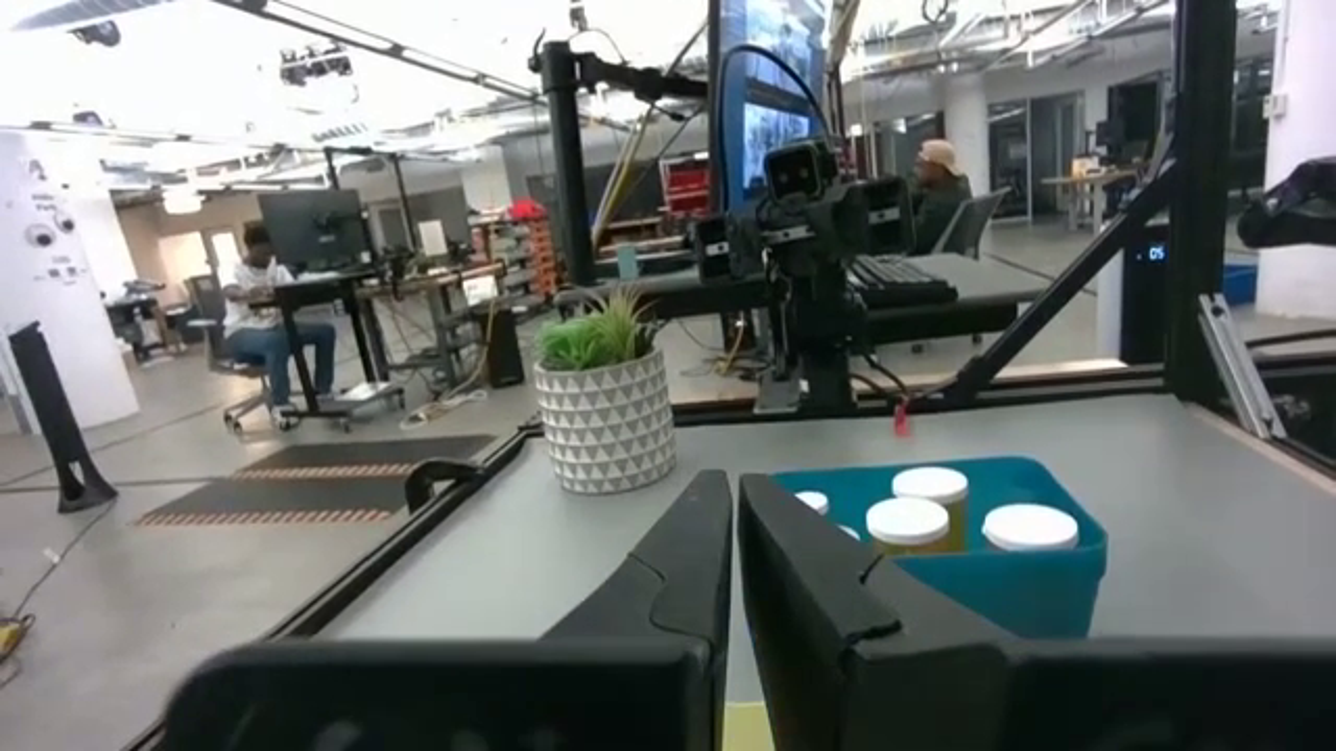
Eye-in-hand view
Operator: How far from the cap at x=929, y=487 is the white patterned pot at x=606, y=407?
a: 3.3 inches b: 1.8 inches c: 6.0 inches d: 10.8 inches
Robot: d
Operator: What width must the gripper clear to close on the white patterned pot?
a: 7.5 inches b: 2.2 inches c: 4.1 inches d: 1.2 inches
Robot: c
Operator: For this image, determine the depth of the cap at x=929, y=487.
a: 8.6 inches b: 14.2 inches
Robot: b
Operator: Report the depth value at the white patterned pot.
a: 10.9 inches b: 5.5 inches c: 21.7 inches
Robot: c
